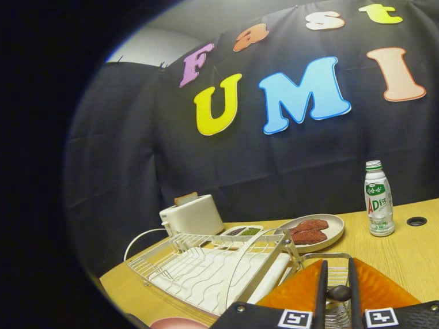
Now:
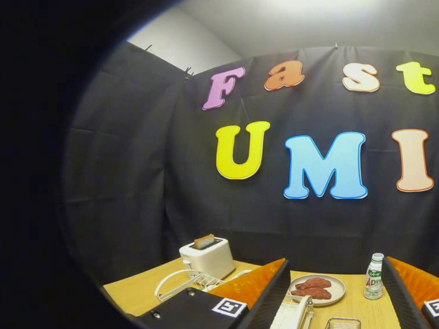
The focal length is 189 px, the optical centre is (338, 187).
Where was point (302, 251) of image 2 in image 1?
[294, 190]
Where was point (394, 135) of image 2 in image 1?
[369, 54]
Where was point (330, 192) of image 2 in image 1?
[311, 115]
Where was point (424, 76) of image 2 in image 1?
[389, 12]
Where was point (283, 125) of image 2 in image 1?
[255, 72]
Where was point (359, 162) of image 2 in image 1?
[336, 79]
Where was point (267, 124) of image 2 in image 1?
[239, 75]
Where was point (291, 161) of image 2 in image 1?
[267, 98]
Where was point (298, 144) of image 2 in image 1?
[271, 82]
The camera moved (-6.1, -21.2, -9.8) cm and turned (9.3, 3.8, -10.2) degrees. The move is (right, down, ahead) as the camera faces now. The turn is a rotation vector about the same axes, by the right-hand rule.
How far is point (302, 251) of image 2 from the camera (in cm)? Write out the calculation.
In image 1: (294, 190)
Lens distortion: too large to triangulate
Estimated depth ≈ 73.5 cm
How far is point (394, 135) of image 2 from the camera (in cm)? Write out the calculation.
In image 1: (369, 54)
Lens distortion: too large to triangulate
Estimated depth ≈ 73.1 cm
